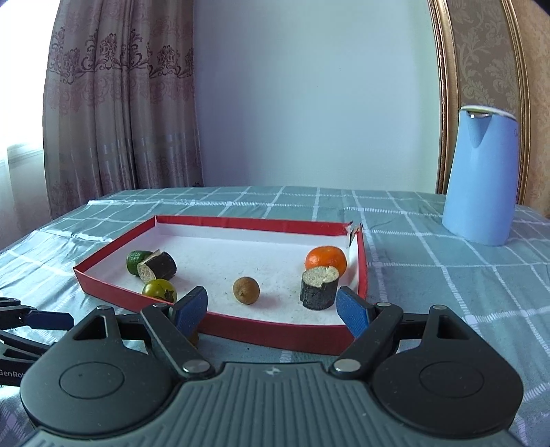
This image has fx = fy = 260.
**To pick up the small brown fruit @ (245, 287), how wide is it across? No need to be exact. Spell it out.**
One inch.

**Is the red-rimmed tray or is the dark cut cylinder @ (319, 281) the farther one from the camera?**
The red-rimmed tray.

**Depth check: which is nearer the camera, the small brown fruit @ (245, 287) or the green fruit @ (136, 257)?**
The small brown fruit.

